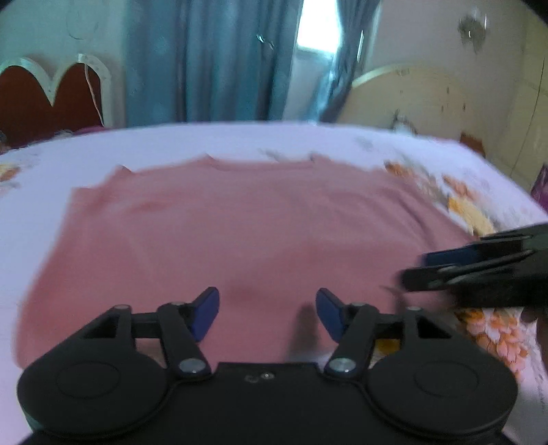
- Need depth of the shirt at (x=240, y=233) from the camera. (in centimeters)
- 24 cm
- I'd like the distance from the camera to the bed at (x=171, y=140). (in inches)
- 16 in
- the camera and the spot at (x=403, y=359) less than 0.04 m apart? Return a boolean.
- False
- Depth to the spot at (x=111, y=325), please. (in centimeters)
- 8 cm
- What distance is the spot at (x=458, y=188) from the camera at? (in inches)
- 17 in
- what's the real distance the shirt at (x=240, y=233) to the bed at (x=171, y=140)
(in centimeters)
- 27 cm
